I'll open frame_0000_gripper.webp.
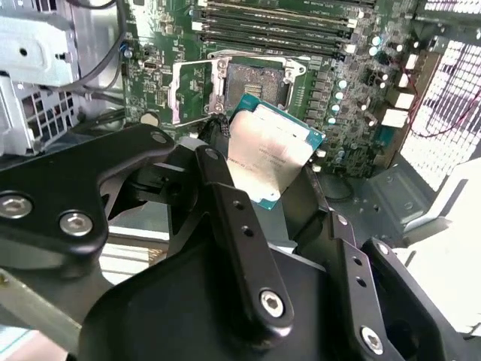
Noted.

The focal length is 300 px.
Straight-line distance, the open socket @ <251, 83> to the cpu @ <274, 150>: 18.9 cm.
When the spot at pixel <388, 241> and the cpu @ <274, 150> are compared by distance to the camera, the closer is the cpu @ <274, 150>.
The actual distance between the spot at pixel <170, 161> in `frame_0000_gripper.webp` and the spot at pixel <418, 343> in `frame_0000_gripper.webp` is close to 9.8 cm.
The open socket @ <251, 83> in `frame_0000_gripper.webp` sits 31.8 cm from the camera.
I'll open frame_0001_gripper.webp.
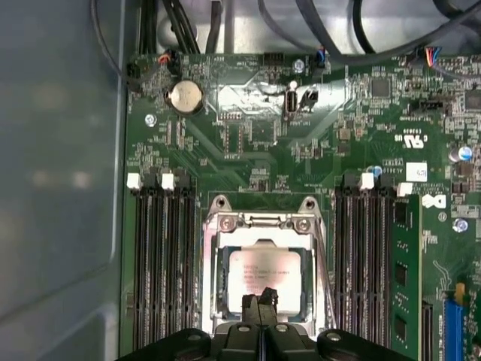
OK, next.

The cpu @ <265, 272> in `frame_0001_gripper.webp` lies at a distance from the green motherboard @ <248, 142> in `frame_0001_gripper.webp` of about 8.0 cm.
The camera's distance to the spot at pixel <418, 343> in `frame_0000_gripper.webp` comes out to 8.6 cm.
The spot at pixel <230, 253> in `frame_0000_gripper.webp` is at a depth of 7.3 cm.
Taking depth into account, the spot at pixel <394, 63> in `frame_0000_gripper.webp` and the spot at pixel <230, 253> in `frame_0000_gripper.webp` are 30.8 cm apart.
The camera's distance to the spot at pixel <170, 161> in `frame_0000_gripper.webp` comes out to 11.0 cm.
